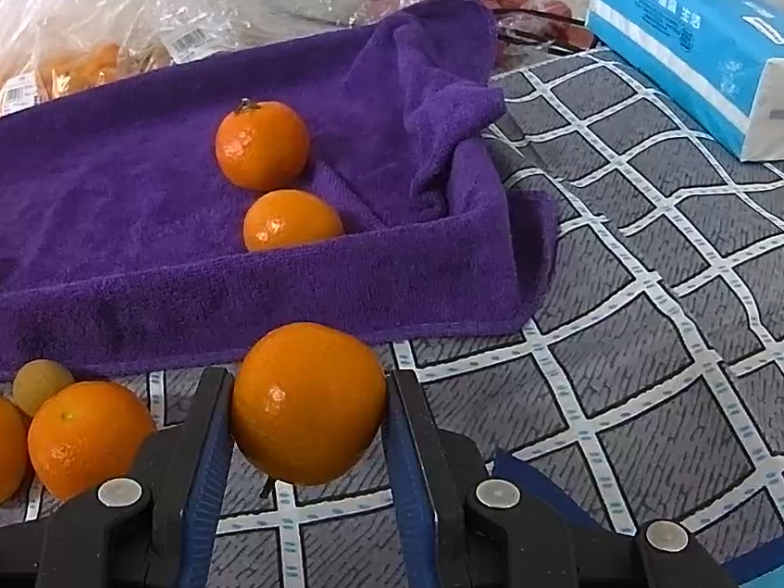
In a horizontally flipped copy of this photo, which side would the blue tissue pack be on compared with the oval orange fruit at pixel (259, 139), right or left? Left.
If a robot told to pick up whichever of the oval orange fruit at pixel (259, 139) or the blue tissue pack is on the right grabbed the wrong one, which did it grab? The oval orange fruit.
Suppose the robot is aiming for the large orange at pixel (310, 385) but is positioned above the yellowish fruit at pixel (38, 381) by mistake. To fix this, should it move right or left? Right.
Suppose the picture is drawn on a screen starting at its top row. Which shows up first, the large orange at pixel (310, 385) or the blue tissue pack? The blue tissue pack.
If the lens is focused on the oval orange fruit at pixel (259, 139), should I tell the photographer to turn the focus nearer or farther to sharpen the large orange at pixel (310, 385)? Nearer.
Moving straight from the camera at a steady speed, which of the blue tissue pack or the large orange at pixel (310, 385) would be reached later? The blue tissue pack.
